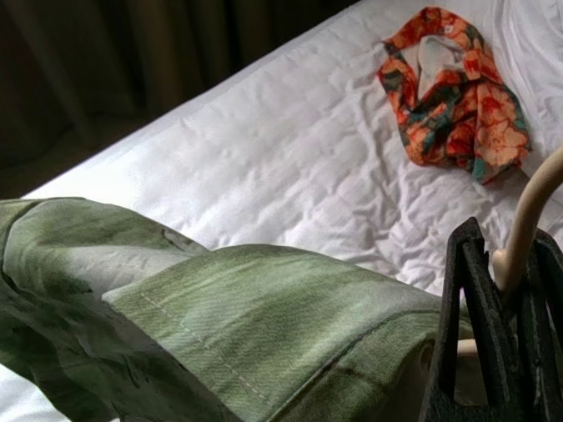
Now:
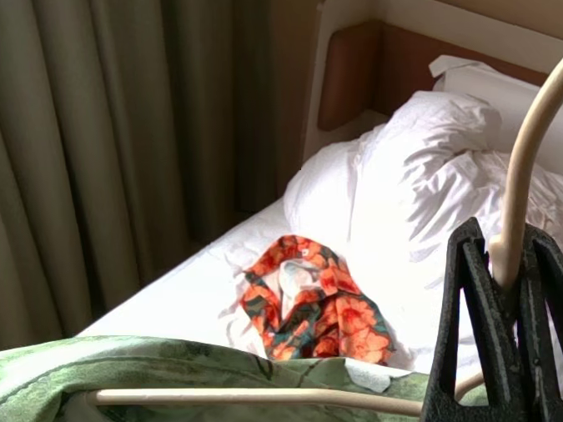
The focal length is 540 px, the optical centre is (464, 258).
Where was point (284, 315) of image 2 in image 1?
[421, 94]
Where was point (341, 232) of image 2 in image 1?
[490, 11]
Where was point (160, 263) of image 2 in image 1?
[294, 23]
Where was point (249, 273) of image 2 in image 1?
[388, 45]
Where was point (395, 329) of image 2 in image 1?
[535, 127]
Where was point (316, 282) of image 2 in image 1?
[459, 63]
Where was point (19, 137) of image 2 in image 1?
out of view
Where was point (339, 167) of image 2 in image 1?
out of view
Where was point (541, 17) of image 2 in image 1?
out of view
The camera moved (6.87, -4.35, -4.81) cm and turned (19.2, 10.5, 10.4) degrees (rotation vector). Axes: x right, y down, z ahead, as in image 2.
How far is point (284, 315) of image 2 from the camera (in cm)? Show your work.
Match in image 1: (421, 94)
Lens distortion: small
Without the rotation = (421, 94) rotated by (-19.2, -10.5, -10.4) degrees = (310, 296)
Shift in x = 310 - 284 = 26 px
Pixels from centre = 310 - 464 = -154 px
Depth = (focal length · move right - pixels from centre · move ahead) / shift = (540 · 6.87 - (-154) · (-4.81)) / 26 = (3709.8 - 740.74) / 26 = 2969.06 / 26 = 114.2 cm
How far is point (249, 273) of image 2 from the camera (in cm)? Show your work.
Match in image 1: (388, 45)
Lens distortion: small
Without the rotation = (388, 45) rotated by (-19.2, -10.5, -10.4) degrees = (271, 256)
Shift in x = 271 - 249 = 22 px
Pixels from centre = 271 - 464 = -193 px
Depth = (focal length · move right - pixels from centre · move ahead) / shift = (540 · 6.87 - (-193) · (-4.81)) / 22 = (3709.8 - 928.33) / 22 = 2781.47 / 22 = 126.4 cm
